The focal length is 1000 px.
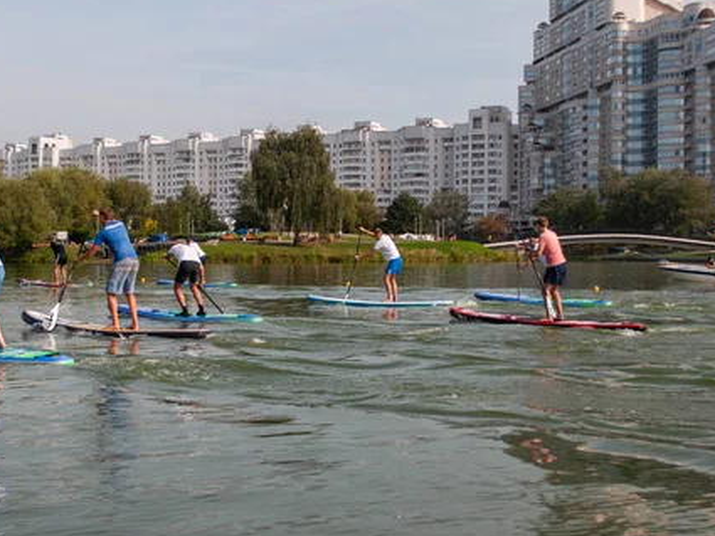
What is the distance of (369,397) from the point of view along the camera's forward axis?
13876 mm

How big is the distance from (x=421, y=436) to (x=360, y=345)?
8.61 m

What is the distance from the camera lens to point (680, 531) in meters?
7.95

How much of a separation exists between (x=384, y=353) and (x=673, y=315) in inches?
522

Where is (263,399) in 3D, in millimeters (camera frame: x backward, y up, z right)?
(-13745, -1805, -1296)

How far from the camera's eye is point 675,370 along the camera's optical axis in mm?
16511

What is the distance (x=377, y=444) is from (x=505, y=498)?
2.32 m

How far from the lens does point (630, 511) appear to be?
847 centimetres

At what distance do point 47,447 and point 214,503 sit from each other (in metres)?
2.83

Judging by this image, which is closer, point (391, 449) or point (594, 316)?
point (391, 449)

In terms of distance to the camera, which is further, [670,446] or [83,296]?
[83,296]

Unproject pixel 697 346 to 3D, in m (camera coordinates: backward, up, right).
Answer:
(-19.88, -1.55, 6.65)

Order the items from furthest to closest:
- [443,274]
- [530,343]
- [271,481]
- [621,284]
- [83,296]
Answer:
1. [443,274]
2. [621,284]
3. [83,296]
4. [530,343]
5. [271,481]

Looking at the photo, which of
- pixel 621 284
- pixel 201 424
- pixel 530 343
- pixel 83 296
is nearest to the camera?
pixel 201 424

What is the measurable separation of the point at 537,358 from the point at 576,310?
1434 cm

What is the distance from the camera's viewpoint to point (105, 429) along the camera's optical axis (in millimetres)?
11560

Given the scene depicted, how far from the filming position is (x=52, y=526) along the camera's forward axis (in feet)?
25.8

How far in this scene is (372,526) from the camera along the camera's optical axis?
8.05m

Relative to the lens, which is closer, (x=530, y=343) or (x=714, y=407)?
(x=714, y=407)

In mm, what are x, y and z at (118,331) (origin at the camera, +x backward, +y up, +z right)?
(-20194, -1301, -4855)

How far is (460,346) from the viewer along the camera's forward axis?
1946 cm

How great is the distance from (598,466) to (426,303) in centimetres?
2049

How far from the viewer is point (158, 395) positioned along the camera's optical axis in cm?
1389
